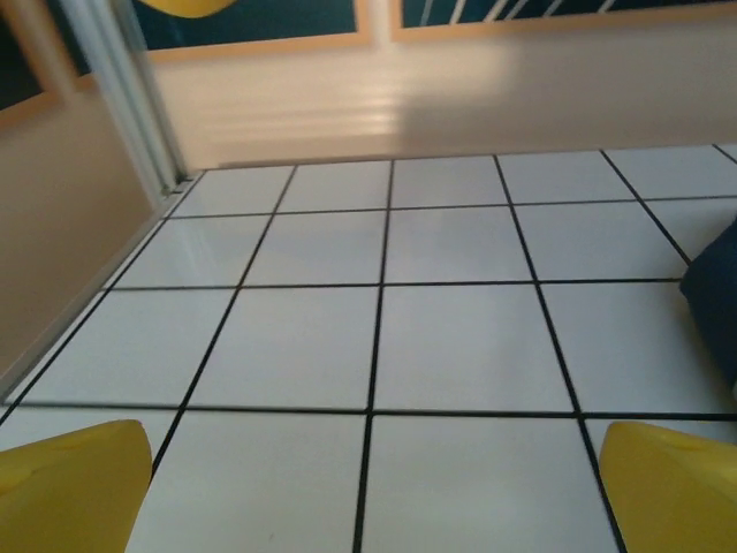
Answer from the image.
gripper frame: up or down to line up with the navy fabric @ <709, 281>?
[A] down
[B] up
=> [A]
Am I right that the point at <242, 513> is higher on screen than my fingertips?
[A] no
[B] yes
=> [A]
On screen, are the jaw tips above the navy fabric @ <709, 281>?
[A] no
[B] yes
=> [A]
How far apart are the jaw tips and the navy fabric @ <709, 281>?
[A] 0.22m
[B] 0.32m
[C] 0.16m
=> [A]
